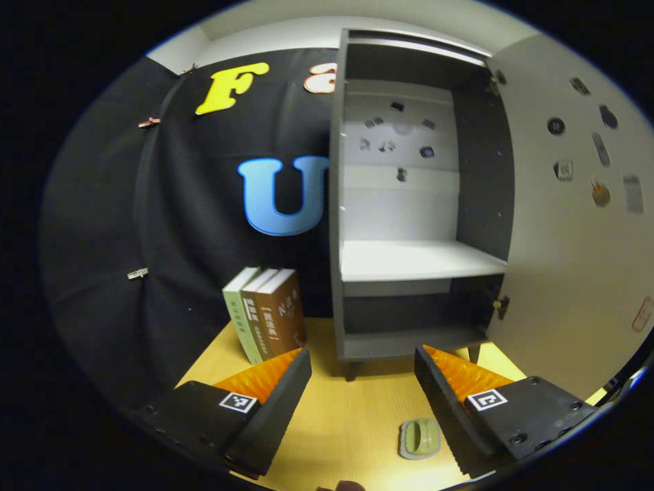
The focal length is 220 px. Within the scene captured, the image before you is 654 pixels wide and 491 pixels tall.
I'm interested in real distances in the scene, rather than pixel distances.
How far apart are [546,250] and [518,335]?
0.620 ft

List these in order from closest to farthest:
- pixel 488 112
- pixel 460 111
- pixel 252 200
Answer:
pixel 488 112
pixel 460 111
pixel 252 200

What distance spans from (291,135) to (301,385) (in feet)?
2.636

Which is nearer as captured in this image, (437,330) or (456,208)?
(437,330)

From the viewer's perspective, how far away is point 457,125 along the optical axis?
514mm

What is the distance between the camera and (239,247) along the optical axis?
77.0 cm

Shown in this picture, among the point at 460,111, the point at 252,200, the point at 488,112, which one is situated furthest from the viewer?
the point at 252,200

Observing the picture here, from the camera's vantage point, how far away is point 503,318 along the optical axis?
307 mm

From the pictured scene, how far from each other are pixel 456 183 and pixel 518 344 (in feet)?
1.789

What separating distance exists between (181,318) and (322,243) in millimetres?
751

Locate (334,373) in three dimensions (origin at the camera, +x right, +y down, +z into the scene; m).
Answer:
(0.005, 0.364, 0.463)

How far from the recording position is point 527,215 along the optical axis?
25.8 cm

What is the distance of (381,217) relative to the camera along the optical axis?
614 millimetres

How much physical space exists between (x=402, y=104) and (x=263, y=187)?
22.57 inches

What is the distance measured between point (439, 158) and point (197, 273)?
99.9 centimetres

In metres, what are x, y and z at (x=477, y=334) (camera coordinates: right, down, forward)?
(0.327, 0.229, 0.360)

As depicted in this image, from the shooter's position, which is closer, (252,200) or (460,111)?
(460,111)

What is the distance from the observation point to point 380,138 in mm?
576

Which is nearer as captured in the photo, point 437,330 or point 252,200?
point 437,330

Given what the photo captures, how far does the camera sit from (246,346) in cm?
49.3

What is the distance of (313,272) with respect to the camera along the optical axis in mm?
796

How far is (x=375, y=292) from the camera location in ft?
2.045

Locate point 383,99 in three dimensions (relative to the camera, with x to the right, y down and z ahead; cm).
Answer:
(16.1, -54.7, 54.5)
